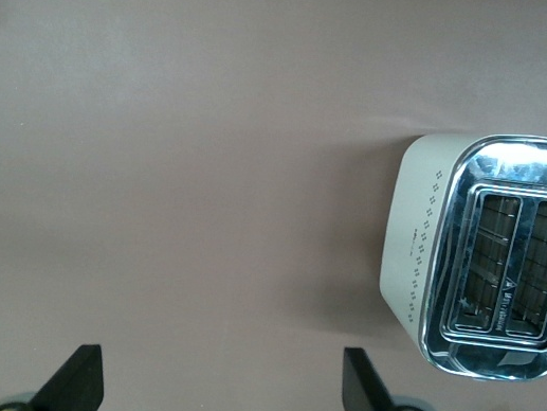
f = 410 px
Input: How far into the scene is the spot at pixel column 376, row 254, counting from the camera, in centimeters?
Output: Somewhere near 58.6 cm.
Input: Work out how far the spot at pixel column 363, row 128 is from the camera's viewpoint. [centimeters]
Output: Roughly 55.4 cm.
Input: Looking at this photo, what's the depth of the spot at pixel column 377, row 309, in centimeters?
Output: Depth: 60.0 cm.
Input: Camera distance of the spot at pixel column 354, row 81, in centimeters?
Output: Somewhere near 54.3 cm.
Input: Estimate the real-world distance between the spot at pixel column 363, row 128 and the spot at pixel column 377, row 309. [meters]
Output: The distance is about 0.260 m.
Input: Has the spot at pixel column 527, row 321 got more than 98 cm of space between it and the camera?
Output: No.
